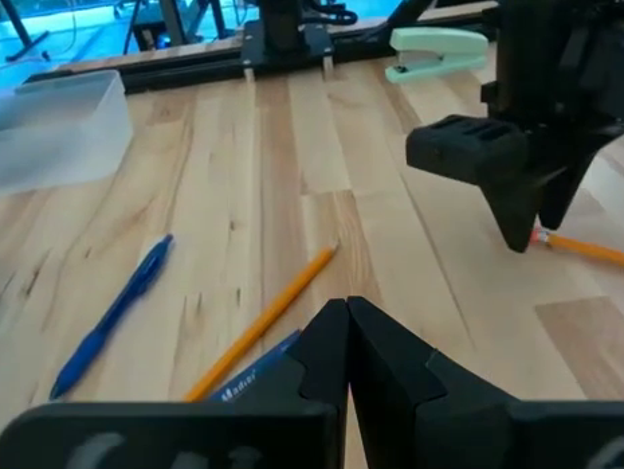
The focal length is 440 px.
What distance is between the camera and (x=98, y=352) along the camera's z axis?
0.872ft

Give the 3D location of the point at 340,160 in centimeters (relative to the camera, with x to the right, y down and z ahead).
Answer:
(2.6, -6.9, 41.0)

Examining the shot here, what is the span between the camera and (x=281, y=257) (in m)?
0.317

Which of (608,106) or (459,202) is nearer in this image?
(608,106)

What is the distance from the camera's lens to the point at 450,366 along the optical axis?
69 mm

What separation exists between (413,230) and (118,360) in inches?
8.62

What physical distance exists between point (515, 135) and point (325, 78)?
388 millimetres

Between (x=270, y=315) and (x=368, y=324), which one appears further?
(x=270, y=315)

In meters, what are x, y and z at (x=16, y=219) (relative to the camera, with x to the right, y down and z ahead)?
(-0.270, -0.013, 0.388)

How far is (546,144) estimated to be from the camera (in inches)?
9.17

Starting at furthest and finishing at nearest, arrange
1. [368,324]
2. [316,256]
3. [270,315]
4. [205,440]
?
[316,256], [270,315], [368,324], [205,440]

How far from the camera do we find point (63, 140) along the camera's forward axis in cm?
39.5

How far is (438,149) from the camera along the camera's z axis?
0.705 feet

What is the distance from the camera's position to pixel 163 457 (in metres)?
0.036

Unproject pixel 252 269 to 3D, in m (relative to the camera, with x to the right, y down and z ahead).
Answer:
(-0.042, 0.025, 0.310)

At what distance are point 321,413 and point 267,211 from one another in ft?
1.081

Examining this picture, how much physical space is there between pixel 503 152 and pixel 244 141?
0.997ft

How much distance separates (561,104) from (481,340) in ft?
0.437

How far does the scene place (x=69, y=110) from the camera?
1.611ft

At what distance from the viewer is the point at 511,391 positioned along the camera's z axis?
0.222m

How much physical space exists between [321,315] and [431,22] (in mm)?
637

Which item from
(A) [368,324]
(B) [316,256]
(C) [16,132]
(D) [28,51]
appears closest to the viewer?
(A) [368,324]

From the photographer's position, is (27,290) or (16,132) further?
(16,132)
